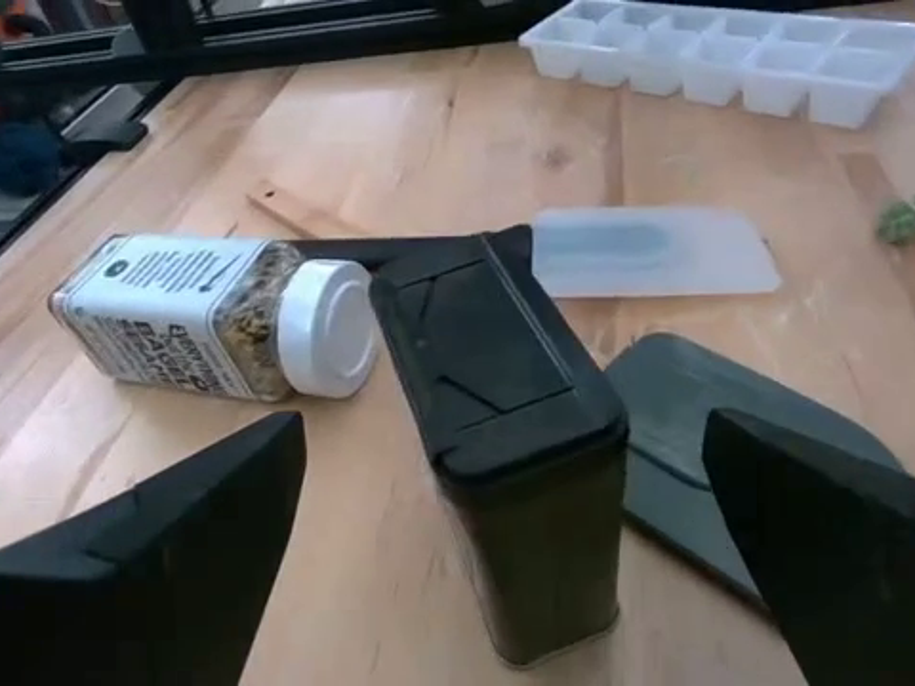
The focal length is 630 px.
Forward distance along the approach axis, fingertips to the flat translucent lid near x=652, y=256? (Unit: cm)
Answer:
approx. 12.9 cm
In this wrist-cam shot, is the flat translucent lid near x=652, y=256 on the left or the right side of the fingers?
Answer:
right
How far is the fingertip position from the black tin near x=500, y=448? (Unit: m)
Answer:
approx. 0.015 m
